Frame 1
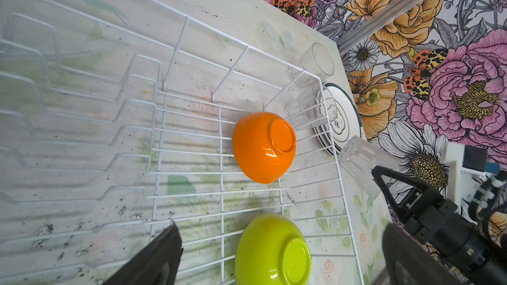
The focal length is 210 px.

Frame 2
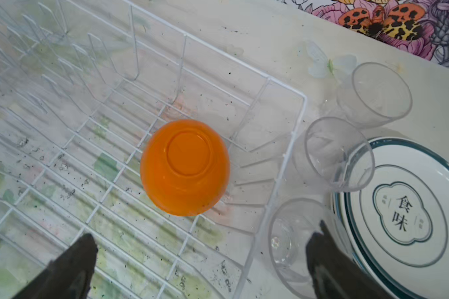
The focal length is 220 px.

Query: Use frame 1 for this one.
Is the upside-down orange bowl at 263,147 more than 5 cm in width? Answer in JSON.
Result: {"estimate": true}
